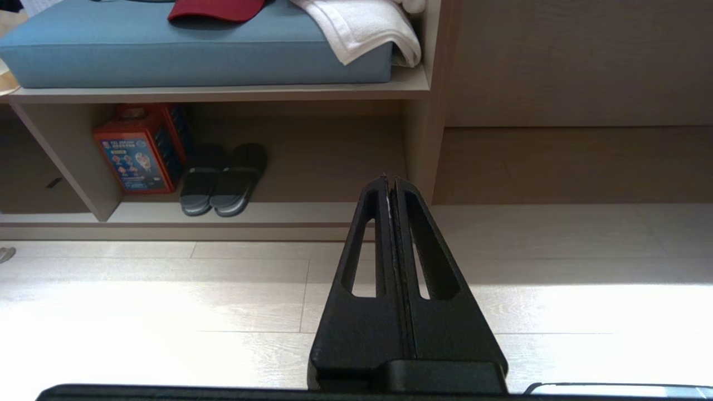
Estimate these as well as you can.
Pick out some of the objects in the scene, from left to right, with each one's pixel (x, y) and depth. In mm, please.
blue seat cushion: [71, 43]; 638 mm
orange box: [140, 153]; 899 mm
orange box: [174, 116]; 998 mm
dark gray slide sandal: [204, 167]; 1006 mm
dark gray slide sandal: [247, 163]; 1027 mm
white towel: [352, 29]; 615 mm

